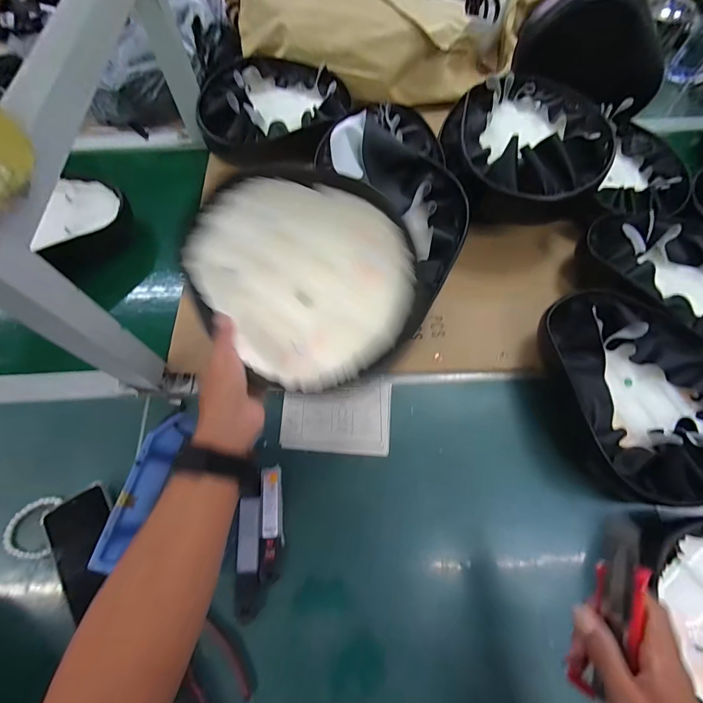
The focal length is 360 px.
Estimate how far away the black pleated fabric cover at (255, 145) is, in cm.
66.6
